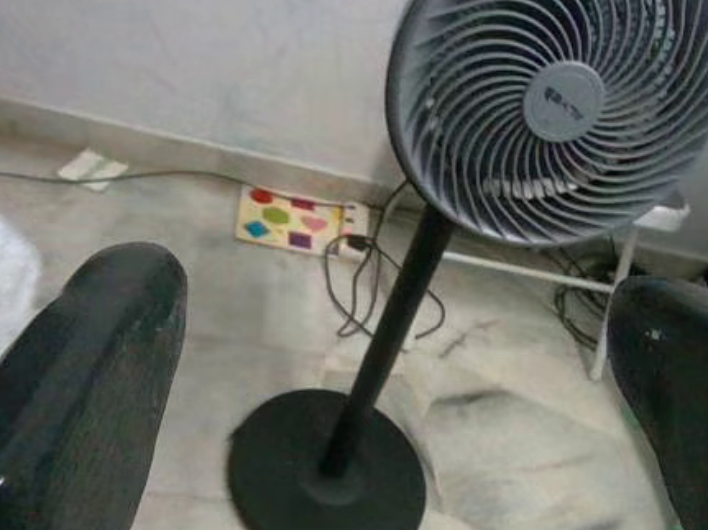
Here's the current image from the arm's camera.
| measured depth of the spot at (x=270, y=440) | 93 cm |
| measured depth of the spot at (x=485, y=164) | 52 cm |
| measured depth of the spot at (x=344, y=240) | 133 cm |
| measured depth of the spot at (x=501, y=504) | 99 cm |
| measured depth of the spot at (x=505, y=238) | 54 cm |
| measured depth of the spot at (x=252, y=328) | 109 cm |
